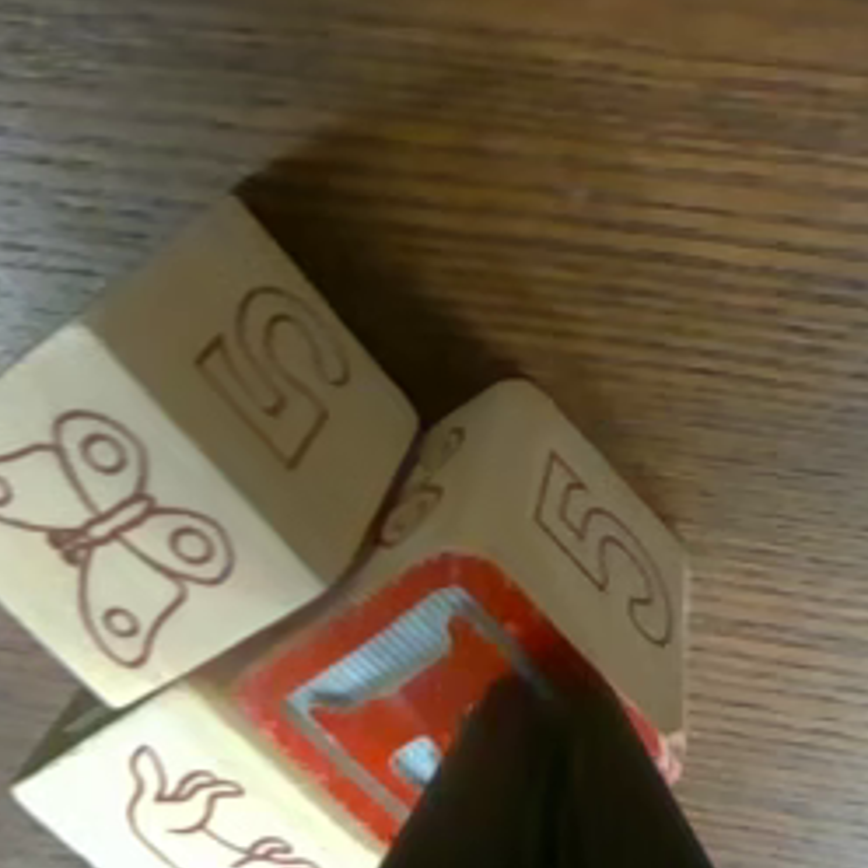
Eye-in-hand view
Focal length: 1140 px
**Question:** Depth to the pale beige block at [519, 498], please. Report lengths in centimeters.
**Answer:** roughly 10.1 centimeters

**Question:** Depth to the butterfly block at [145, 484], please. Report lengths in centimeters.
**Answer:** roughly 9.1 centimeters

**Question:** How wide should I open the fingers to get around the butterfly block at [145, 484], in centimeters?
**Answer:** roughly 3.8 centimeters

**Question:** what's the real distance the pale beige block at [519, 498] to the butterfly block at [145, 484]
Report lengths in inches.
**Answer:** roughly 1.2 inches

